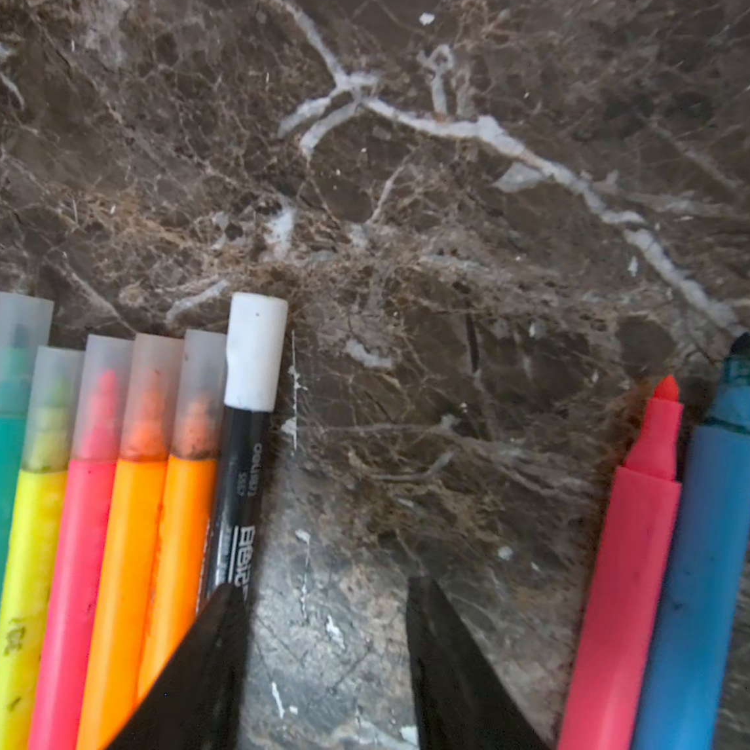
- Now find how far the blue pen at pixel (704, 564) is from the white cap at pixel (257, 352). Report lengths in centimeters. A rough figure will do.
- 13 centimeters
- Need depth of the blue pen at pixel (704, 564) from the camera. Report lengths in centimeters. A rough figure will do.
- 12 centimeters
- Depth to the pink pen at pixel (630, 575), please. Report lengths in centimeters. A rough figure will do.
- 12 centimeters
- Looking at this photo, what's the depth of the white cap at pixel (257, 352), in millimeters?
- 127 millimeters
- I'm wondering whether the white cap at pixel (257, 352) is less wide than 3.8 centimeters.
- Yes
